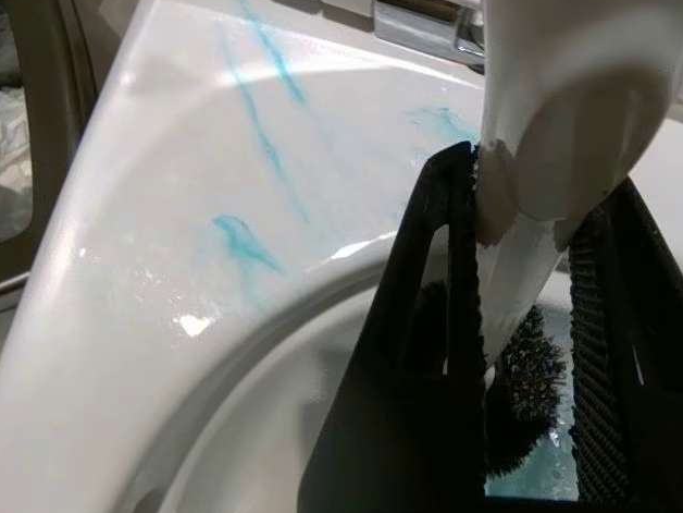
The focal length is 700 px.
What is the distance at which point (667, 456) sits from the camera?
7.3 centimetres

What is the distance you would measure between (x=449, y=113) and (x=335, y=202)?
5.2 cm

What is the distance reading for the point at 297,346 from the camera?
31.3cm

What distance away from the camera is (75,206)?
0.258 metres

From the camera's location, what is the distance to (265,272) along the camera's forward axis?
0.822ft

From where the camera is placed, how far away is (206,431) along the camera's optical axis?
297 mm

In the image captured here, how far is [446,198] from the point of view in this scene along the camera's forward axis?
117 mm

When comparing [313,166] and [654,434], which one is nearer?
[654,434]

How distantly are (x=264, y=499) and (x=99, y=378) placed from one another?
0.432 ft

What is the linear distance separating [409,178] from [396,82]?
0.036 meters

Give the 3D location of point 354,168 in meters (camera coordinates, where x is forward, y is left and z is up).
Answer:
(0.252, -0.005, 0.031)

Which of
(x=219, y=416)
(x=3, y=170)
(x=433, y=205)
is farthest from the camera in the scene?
(x=3, y=170)

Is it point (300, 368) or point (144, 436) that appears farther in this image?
point (300, 368)

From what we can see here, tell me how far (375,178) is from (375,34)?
0.054 m

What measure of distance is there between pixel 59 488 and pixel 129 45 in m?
0.152

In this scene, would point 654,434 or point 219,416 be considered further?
point 219,416

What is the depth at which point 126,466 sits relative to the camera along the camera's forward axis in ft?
0.809

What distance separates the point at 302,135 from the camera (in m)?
0.255

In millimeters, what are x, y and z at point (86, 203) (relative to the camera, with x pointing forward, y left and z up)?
(258, 86, 19)

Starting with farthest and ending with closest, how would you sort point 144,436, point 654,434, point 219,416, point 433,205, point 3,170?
1. point 3,170
2. point 219,416
3. point 144,436
4. point 433,205
5. point 654,434

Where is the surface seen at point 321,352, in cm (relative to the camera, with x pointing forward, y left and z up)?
(32.1, 0.7, -4.2)

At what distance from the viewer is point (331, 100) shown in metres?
0.255

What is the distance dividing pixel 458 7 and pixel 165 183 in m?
0.118
